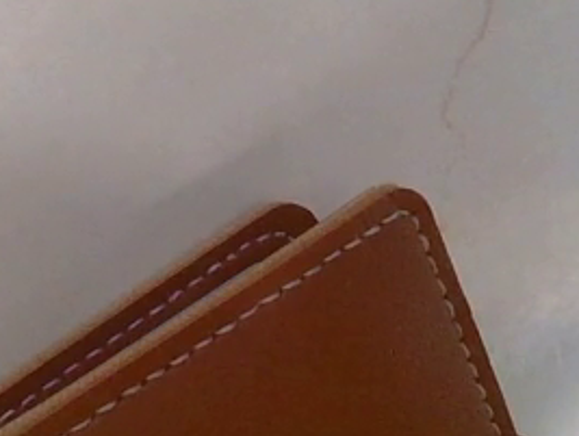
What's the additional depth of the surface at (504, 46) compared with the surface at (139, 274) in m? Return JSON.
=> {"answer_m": 0.033}
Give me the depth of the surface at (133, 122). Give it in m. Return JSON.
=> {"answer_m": 0.100}
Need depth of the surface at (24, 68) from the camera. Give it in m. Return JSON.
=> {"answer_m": 0.093}
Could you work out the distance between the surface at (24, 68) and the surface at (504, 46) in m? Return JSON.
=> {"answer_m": 0.073}
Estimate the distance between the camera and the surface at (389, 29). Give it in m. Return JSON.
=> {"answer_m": 0.121}
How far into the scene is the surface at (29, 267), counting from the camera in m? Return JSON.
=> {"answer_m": 0.093}
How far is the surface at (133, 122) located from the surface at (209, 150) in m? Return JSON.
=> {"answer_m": 0.011}
